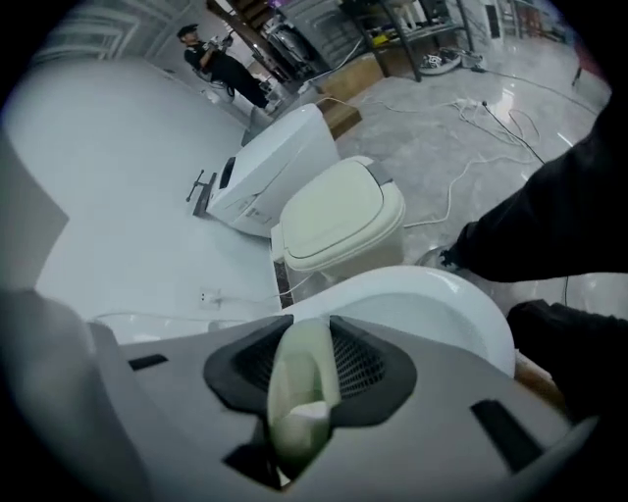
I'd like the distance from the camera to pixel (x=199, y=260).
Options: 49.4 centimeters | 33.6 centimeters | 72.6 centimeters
49.4 centimeters

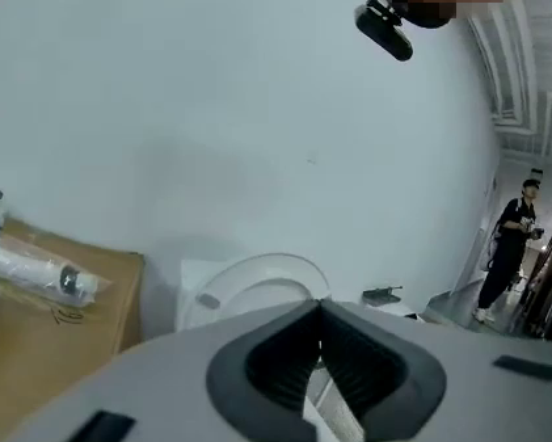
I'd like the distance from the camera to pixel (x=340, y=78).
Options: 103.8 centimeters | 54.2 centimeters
54.2 centimeters

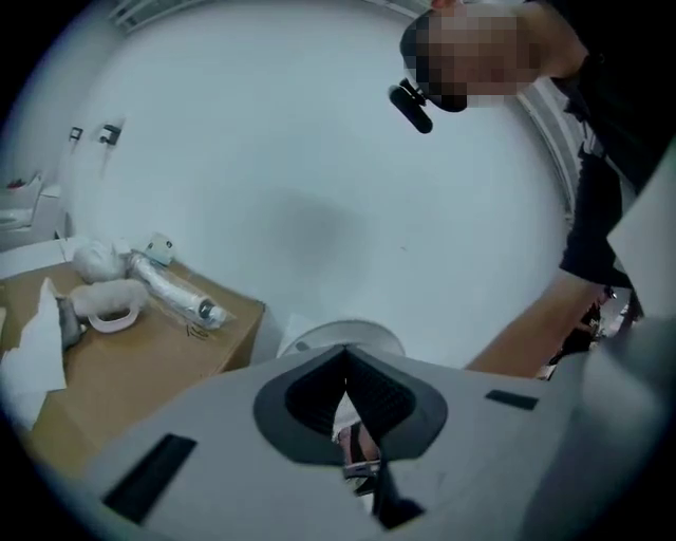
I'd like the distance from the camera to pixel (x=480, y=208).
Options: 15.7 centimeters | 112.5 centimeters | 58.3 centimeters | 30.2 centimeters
58.3 centimeters

